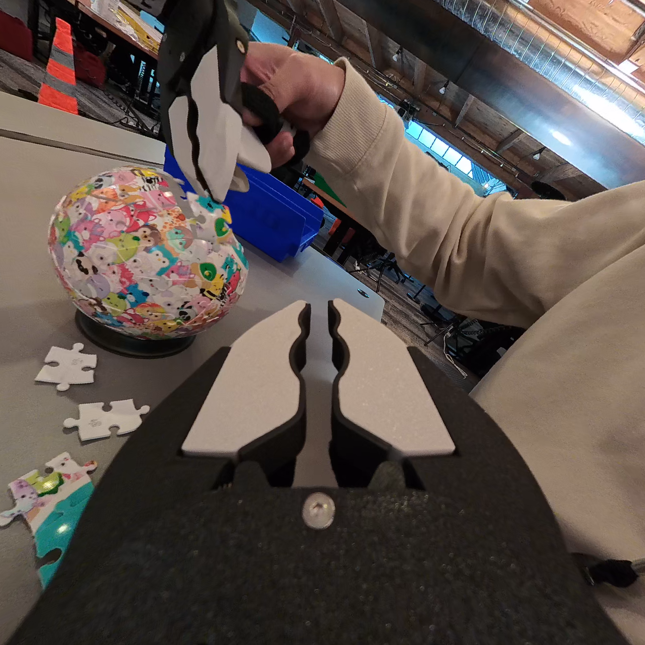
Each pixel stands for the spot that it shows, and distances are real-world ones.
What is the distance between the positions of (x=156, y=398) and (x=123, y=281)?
0.299 ft

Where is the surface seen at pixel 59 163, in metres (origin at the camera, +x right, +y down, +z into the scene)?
(-0.367, -0.223, 0.378)

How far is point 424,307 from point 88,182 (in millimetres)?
4003

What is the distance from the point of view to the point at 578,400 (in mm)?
245

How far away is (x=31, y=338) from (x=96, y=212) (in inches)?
4.23

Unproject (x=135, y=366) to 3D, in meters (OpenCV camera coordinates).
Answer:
(-0.146, 0.034, 0.212)

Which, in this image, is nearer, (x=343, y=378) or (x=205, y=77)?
(x=343, y=378)

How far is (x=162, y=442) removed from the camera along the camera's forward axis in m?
0.064

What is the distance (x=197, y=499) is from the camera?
51 millimetres

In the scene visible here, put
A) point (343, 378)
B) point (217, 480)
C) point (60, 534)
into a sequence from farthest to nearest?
point (60, 534), point (343, 378), point (217, 480)

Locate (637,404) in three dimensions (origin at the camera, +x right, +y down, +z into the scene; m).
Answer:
(0.252, 0.066, 0.217)

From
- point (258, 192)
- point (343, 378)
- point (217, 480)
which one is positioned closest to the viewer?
point (217, 480)

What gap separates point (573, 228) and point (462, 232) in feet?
0.352

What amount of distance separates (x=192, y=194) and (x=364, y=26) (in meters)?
7.047

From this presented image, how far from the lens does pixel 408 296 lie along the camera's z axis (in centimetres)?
400.7

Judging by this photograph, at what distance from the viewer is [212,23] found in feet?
0.566

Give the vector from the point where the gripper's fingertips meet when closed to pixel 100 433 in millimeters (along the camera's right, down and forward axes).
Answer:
(-134, 77, 21)

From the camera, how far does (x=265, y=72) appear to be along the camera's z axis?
0.705 feet

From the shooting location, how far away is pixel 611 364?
0.237 meters

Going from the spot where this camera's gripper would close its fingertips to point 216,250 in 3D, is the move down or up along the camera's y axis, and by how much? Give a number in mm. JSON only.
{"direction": "up", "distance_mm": 40}

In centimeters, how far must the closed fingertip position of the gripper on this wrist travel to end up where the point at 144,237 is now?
11.4

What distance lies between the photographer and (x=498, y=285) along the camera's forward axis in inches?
13.44

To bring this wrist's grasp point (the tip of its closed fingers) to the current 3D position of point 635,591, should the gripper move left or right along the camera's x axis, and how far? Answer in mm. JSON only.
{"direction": "right", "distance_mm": 197}

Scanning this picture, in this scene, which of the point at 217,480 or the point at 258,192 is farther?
the point at 258,192

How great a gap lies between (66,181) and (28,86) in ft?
11.265

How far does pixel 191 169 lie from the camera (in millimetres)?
182

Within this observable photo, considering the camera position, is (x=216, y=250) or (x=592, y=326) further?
(x=592, y=326)
